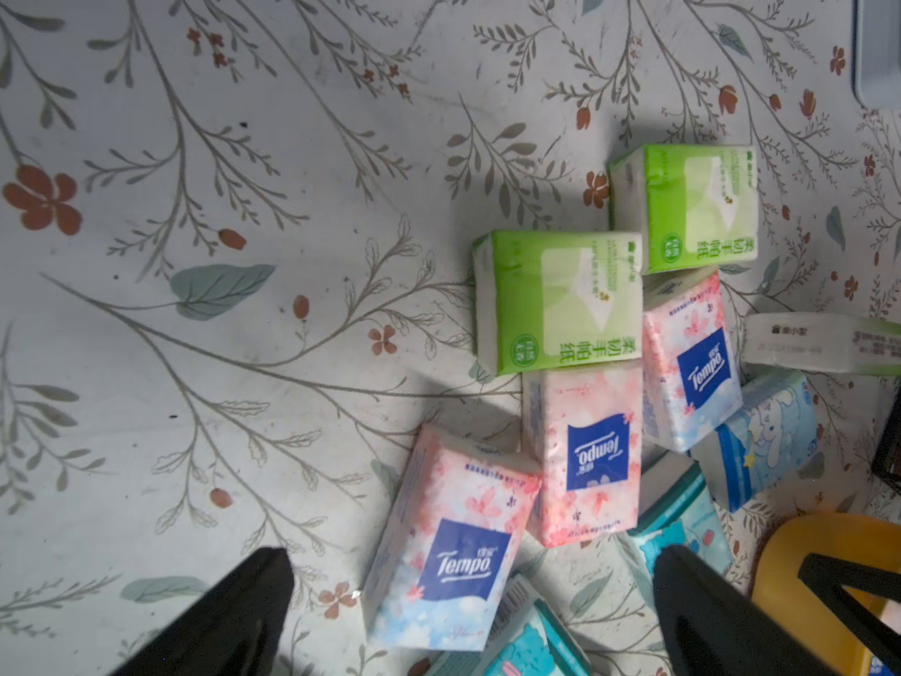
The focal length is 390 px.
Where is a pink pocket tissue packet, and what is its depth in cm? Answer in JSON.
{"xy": [583, 405], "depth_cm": 16.4}
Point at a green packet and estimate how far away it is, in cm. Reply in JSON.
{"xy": [560, 282], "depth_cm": 15.4}
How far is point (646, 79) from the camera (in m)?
0.20
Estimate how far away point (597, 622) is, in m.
0.22
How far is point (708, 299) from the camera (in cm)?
18.6
